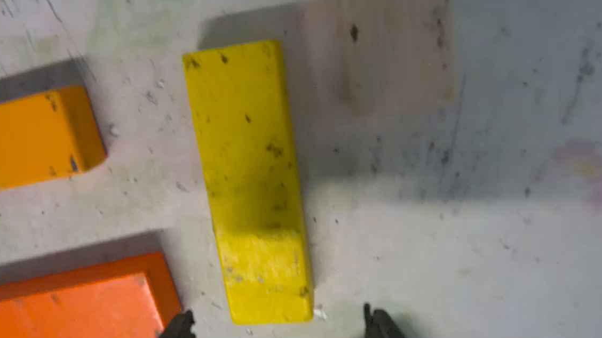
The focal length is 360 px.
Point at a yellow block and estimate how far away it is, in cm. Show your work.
Position in the image: (236, 78)
Opposite edges: (231, 47), (272, 323)
Span in the image = √((272 - 231)² + (323 - 47)²) = 279 px
Real span ≈ 8.8 cm
Depth = focal length × real span / span in the image = 360 × 8.8 / 279 = 11.4 cm
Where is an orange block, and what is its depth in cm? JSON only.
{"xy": [108, 306], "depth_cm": 13.4}
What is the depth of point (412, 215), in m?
0.125
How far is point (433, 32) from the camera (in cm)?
9.7
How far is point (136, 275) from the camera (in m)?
0.130
